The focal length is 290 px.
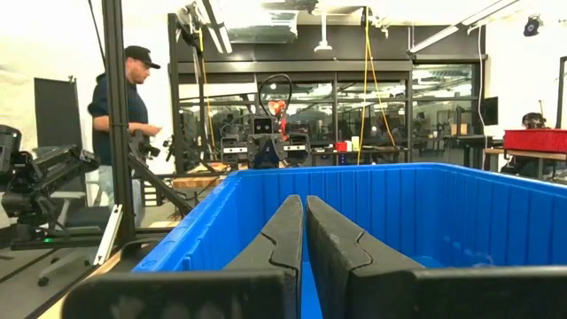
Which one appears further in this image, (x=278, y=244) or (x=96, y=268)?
(x=96, y=268)

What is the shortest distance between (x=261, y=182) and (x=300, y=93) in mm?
4249

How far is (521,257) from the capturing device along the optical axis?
38.1 cm

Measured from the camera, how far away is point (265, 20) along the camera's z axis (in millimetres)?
3889

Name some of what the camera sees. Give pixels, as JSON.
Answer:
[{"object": "person", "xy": [139, 102]}]

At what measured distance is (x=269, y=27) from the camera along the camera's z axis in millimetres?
4036

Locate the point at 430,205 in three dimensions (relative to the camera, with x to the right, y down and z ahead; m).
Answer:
(0.308, 0.100, 0.596)

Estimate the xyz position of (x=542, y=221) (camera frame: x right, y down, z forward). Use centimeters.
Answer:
(32.4, 8.1, 35.4)

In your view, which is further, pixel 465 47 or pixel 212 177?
pixel 465 47

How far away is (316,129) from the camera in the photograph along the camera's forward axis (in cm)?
468.9

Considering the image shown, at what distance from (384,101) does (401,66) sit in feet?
2.004

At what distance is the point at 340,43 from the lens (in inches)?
181.06

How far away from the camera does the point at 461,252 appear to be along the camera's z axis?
503mm

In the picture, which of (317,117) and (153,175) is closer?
(153,175)

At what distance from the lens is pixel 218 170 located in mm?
2190

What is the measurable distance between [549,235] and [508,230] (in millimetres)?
61

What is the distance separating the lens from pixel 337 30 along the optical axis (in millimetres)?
4583

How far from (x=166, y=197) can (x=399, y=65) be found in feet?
15.576
